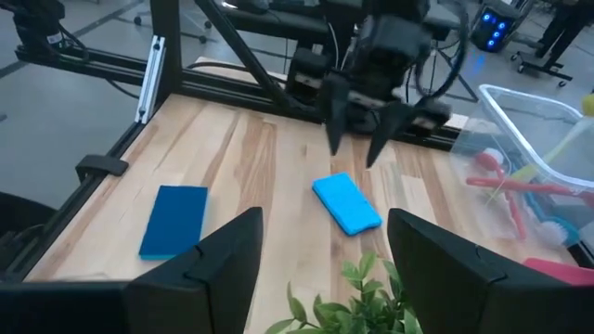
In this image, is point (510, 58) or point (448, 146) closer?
point (448, 146)

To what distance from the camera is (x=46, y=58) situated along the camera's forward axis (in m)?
0.57

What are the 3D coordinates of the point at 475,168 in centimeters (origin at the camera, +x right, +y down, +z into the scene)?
(31.8, 0.2, 53.3)

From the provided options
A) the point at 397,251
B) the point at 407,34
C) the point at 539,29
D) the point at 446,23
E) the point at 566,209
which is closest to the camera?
the point at 397,251

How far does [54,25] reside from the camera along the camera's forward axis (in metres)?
0.55

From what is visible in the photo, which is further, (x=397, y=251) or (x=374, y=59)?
(x=374, y=59)

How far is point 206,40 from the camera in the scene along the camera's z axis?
286.9 cm

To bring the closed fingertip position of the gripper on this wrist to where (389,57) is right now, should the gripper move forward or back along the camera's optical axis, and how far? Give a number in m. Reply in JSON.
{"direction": "forward", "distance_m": 0.209}

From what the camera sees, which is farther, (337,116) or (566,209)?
(566,209)

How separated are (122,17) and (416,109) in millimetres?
3376

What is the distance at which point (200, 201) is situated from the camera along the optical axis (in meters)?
0.41

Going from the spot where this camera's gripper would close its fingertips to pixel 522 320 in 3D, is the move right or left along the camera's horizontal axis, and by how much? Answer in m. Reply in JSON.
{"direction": "right", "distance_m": 0.028}

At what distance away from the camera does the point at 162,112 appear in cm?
55.5

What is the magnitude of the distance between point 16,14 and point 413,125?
2.217 feet

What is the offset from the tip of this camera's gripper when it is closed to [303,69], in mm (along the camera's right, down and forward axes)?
(-3, -130, 233)

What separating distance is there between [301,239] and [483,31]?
501.5 cm

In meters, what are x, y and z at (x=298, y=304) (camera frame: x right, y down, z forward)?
(0.001, 0.120, 0.261)

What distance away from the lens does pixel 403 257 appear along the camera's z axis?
0.09 m

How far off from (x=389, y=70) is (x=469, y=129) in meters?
0.32

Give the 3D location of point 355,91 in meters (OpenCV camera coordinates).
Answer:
(0.069, -0.089, 0.354)

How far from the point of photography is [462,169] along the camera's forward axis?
1.880 ft

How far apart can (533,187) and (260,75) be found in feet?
1.54

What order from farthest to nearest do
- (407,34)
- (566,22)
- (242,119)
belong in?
(566,22) > (242,119) > (407,34)

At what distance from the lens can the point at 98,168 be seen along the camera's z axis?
0.42 metres

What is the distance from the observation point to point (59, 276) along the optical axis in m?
0.32

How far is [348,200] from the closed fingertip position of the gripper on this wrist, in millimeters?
360

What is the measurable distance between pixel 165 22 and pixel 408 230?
1.837 feet
